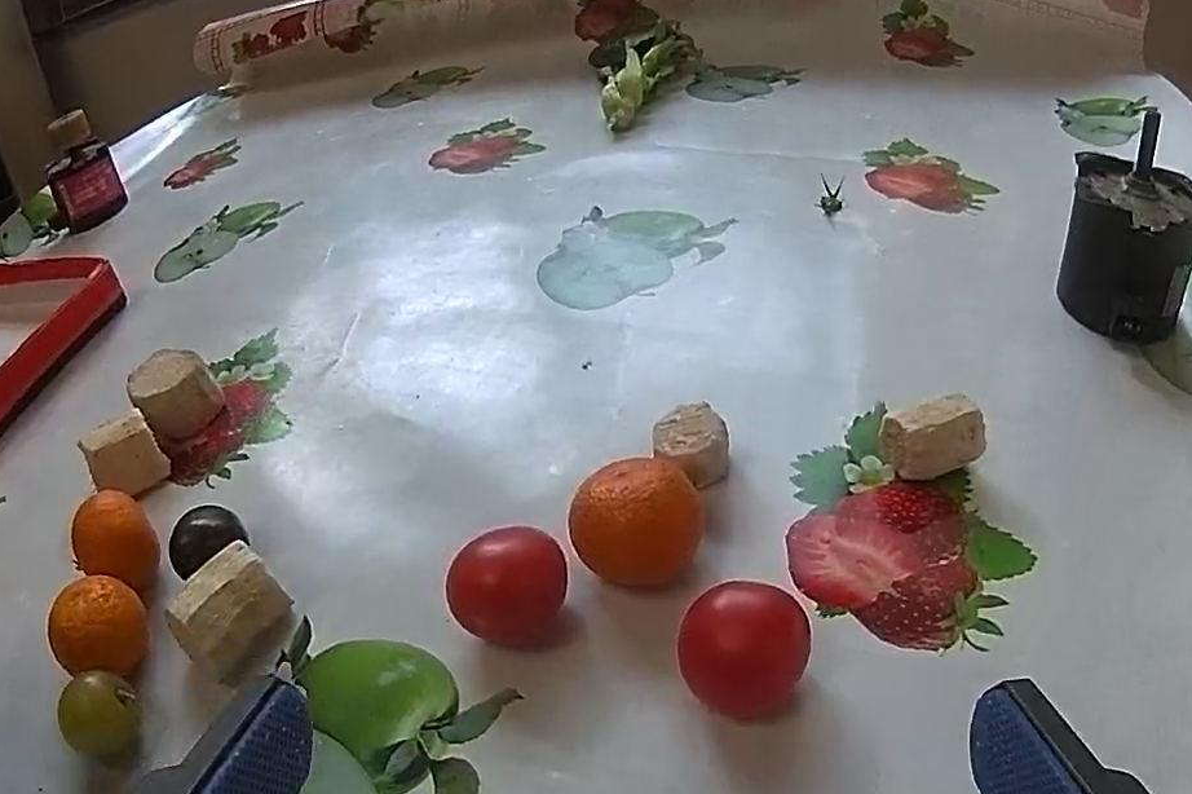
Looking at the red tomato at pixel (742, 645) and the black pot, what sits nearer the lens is the red tomato.
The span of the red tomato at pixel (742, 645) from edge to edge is 3.1cm.
